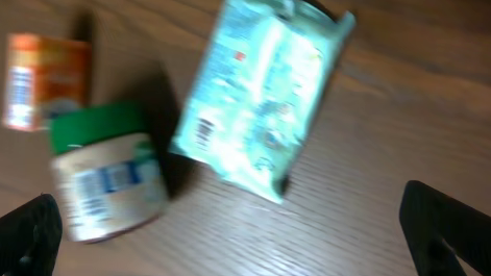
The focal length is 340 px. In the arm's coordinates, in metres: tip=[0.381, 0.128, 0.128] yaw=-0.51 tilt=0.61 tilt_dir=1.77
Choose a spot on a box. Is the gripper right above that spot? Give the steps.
Box: pixel (48, 60)
Spot straight below the gripper: (310, 153)
Gap right in the picture ≈ -0.191 m
Gap up in the picture ≈ 0.064 m
Picture right, in the arm's axes = (cos(yaw), sin(yaw)) = (cos(-0.51), sin(-0.51)) = (0.873, -0.488)
Picture up, in the arm's axes = (-sin(yaw), cos(yaw)) = (0.488, 0.873)
Move = gap right × picture right + gap up × picture up = -0.191 × (0.873, -0.488) + 0.064 × (0.488, 0.873) = (-0.136, 0.149) m
Goal = tip + move = (0.381, 0.128) + (-0.136, 0.149) = (0.245, 0.277) m
Length of the move = √((-0.136)² + 0.149²) = 0.202 m
Lined up (within 0.02 m)? 0.202 ≥ 0.02, so no
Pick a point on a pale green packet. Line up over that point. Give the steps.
Pale green packet: pixel (277, 40)
Spot straight below the gripper: (310, 153)
Gap right in the picture ≈ -0.014 m
Gap up in the picture ≈ 0.070 m
Picture right, in the arm's axes = (cos(yaw), sin(yaw)) = (cos(-0.51), sin(-0.51)) = (0.873, -0.488)
Picture up, in the arm's axes = (-sin(yaw), cos(yaw)) = (0.488, 0.873)
Move = gap right × picture right + gap up × picture up = -0.014 × (0.873, -0.488) + 0.070 × (0.488, 0.873) = (0.022, 0.068) m
Goal = tip + move = (0.381, 0.128) + (0.022, 0.068) = (0.403, 0.196) m
Length of the move = √(0.022² + 0.068²) = 0.071 m
Lined up to begin with (within 0.02 m)? 0.071 ≥ 0.02, so no
